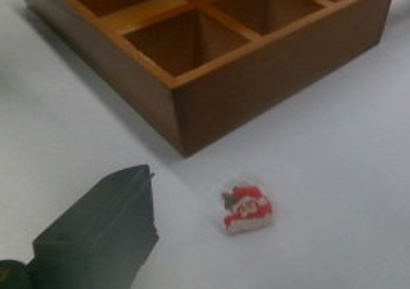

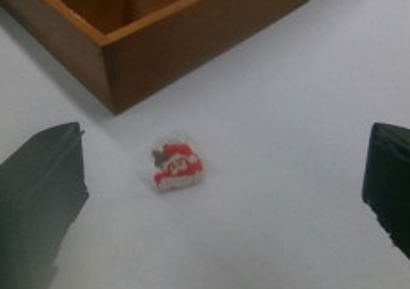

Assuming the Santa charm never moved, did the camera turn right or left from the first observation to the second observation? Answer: right
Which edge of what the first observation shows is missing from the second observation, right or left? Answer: left
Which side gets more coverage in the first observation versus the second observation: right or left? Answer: left
